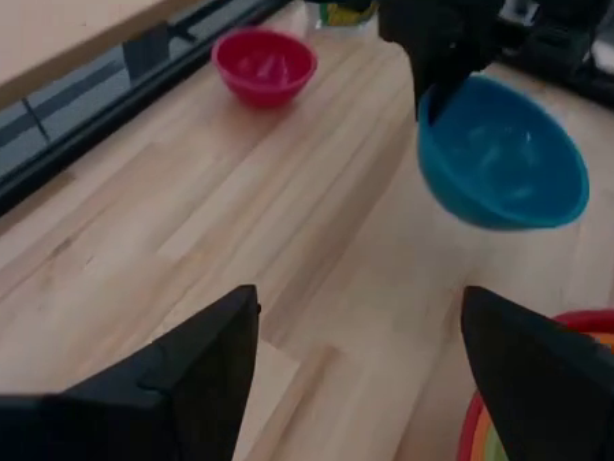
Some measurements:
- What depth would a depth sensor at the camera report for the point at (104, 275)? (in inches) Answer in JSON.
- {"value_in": 15.2}
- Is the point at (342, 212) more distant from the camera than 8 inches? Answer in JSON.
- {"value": true}
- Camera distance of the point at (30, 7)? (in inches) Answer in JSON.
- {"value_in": 21.1}
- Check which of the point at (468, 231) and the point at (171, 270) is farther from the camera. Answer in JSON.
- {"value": "point at (468, 231)"}
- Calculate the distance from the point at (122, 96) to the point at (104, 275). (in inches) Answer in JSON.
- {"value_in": 8.7}
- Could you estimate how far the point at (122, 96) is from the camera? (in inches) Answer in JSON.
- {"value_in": 19.6}
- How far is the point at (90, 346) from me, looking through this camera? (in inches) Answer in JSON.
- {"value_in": 13.7}
